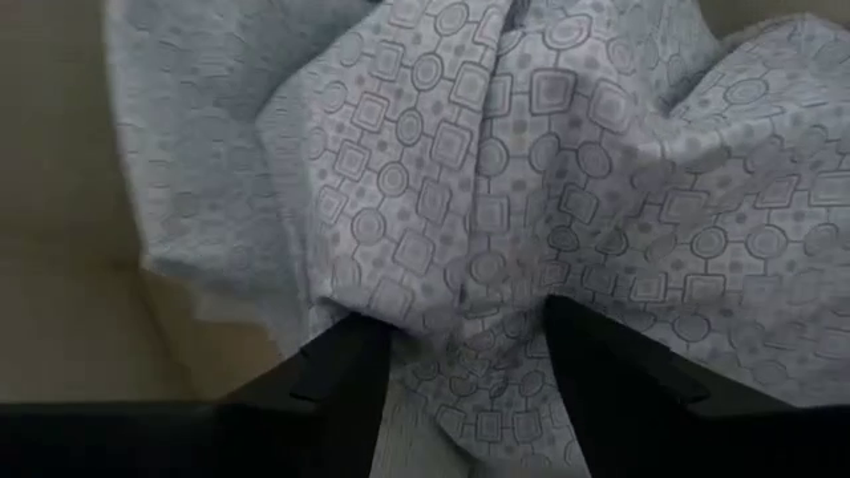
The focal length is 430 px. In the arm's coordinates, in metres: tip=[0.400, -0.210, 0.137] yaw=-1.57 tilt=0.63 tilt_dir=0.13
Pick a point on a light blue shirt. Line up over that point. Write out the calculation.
Light blue shirt: pixel (465, 312)
Going straight down, the gripper lands at: (470, 316)
Error right in the picture ≈ -0.001 m
Error up in the picture ≈ 0.000 m
Picture right, in the arm's axes = (cos(yaw), sin(yaw)) = (cos(-1.57), sin(-1.57)) = (0.001, -1.000)
Picture up, in the arm's axes = (-sin(yaw), cos(yaw)) = (1.000, 0.001)
Move = error right × picture right + error up × picture up = -0.001 × (0.001, -1.000) + 0.000 × (1.000, 0.001) = (0.000, 0.001) m
Target = tip + move = (0.400, -0.210) + (0.000, 0.001) = (0.400, -0.209) m
Distance to move = √(0.000² + 0.001²) = 0.001 m
Lined up before the move (within 0.02 m)? 0.001 < 0.02, so yes
